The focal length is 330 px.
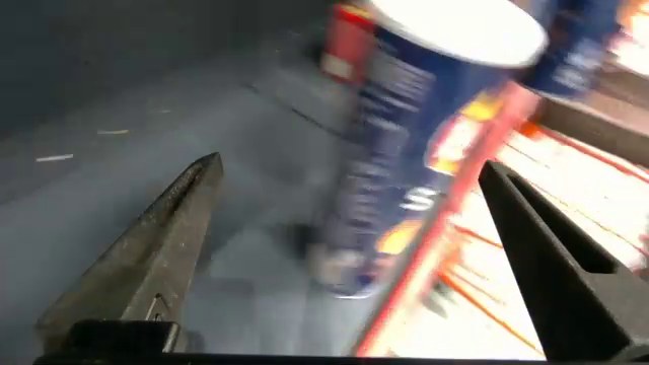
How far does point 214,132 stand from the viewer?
1.137 ft

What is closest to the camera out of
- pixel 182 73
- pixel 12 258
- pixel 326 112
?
pixel 12 258

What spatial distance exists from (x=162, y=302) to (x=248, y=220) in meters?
0.200

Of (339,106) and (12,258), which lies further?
(339,106)

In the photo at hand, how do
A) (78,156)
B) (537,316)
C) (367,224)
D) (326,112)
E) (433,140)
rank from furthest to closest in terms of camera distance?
(326,112)
(78,156)
(367,224)
(433,140)
(537,316)

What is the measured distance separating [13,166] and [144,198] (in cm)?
9.5

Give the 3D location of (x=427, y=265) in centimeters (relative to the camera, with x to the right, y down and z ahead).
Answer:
(9.2, 7.0, 29.6)

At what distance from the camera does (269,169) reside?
32.5 centimetres

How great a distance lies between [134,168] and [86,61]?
0.093 m

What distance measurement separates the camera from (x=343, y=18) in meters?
0.425

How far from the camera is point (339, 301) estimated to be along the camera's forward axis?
247mm

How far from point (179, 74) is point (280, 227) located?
0.198 m

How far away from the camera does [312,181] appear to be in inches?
12.85

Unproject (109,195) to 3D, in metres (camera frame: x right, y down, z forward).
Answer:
(-0.180, 0.007, 0.274)

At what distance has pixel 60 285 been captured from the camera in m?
0.221

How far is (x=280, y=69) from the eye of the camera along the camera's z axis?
1.510 feet

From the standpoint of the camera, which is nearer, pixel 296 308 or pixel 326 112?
pixel 296 308

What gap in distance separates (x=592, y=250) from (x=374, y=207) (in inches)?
3.74

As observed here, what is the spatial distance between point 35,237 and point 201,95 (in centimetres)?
21.3

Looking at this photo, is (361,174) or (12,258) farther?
(12,258)

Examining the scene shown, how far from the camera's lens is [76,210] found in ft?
0.852

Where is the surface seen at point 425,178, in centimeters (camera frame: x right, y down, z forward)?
(4.7, -0.4, 15.3)

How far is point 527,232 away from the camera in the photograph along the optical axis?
0.096m
